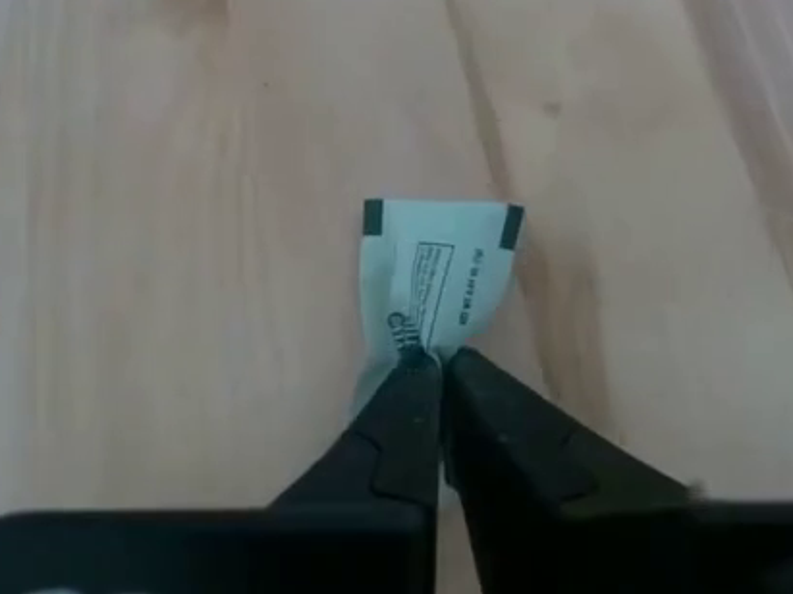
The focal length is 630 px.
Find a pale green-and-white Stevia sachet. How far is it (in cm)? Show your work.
Location: (440, 267)
Opposite edges: (362, 302), (497, 306)
Span in pixels = sqrt((497 - 362)**2 + (306 - 302)**2) = 135 px
Physical span ~ 2.3 cm
Distance = focal length * physical span / span in pixels = 630 * 2.3 / 135 = 10.7 cm
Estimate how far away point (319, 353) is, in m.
0.112
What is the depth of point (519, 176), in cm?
11.8
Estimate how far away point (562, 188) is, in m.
0.116
